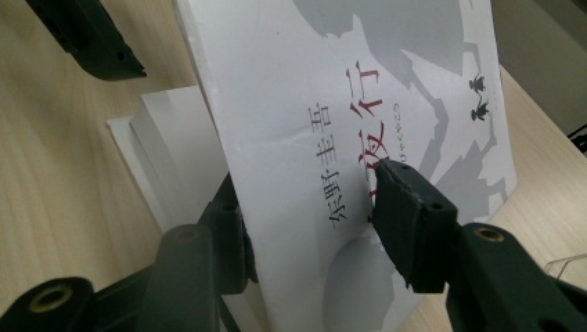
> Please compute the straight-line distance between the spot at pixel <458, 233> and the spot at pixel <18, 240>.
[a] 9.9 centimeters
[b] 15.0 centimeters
b
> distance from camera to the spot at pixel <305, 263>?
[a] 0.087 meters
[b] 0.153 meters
a
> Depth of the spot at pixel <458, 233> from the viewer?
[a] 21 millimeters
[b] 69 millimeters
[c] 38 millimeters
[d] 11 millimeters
b
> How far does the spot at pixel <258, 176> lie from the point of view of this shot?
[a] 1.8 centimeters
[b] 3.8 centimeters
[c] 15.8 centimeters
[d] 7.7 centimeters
d
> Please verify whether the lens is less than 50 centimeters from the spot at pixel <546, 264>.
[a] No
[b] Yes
b
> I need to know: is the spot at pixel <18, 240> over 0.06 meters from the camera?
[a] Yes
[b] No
a
